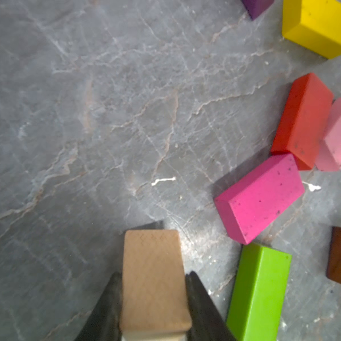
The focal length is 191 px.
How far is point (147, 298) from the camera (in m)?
0.080
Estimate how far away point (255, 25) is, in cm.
13.8
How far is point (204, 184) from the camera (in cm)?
12.1
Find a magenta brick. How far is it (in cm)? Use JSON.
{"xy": [260, 198], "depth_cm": 11.7}
